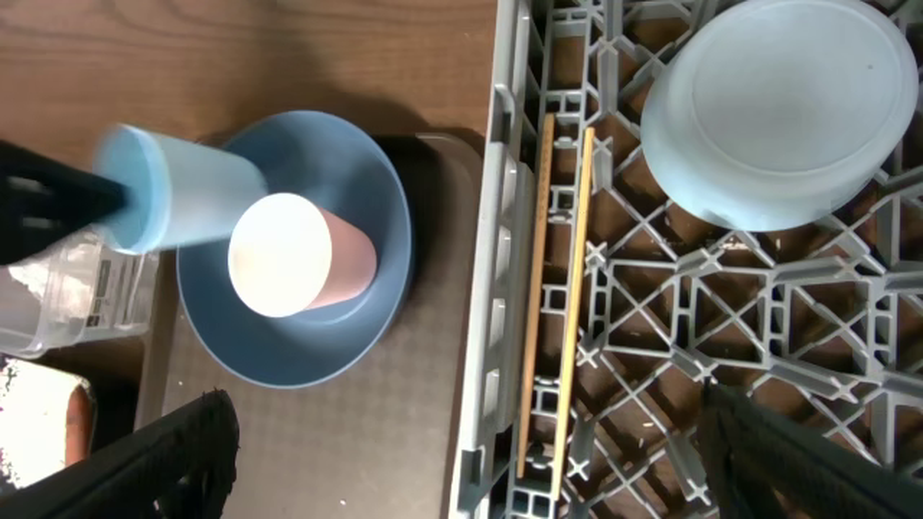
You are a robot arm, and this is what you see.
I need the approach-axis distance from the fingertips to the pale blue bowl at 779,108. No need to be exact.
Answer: 0.15 metres
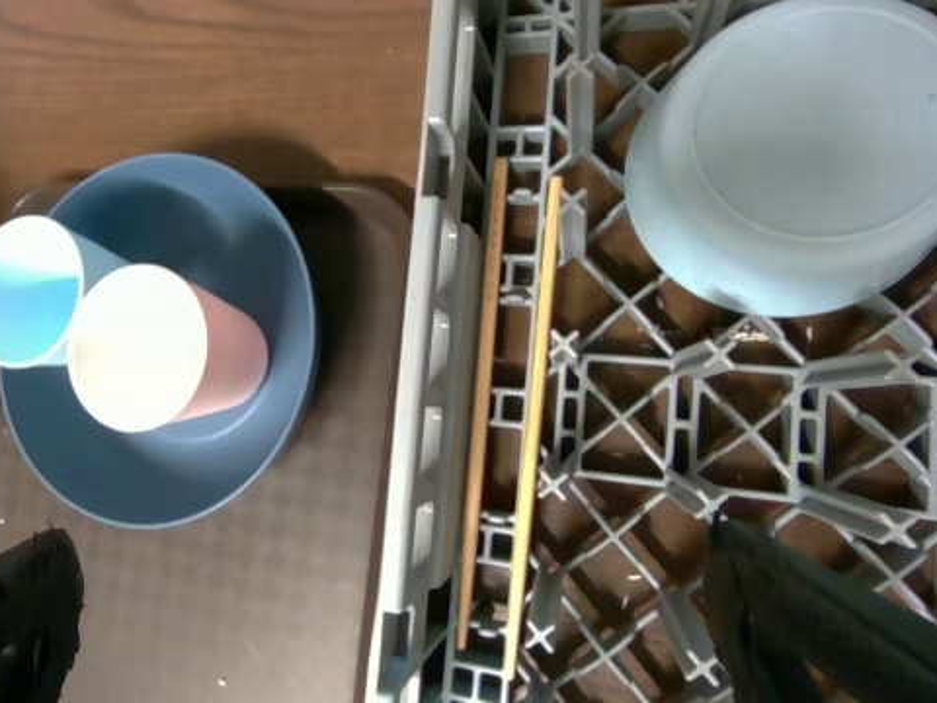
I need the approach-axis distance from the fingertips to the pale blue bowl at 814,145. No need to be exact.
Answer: 0.15 metres
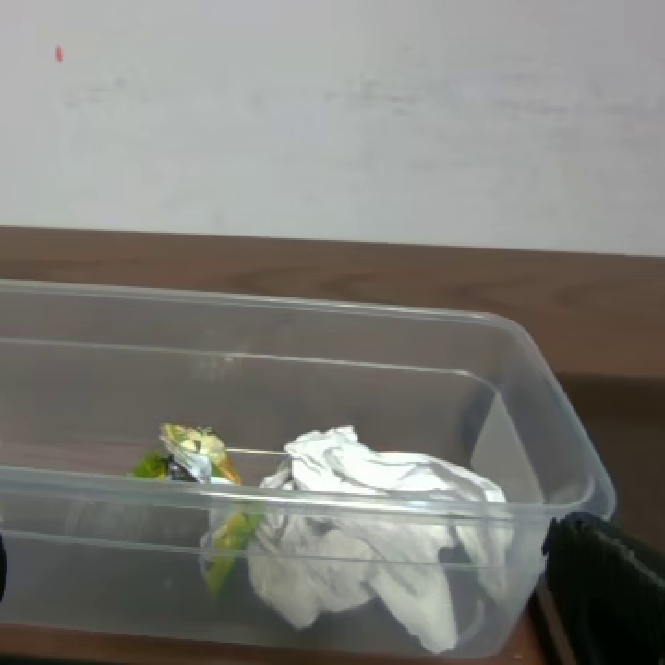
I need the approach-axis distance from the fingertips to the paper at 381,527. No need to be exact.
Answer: 0.08 metres
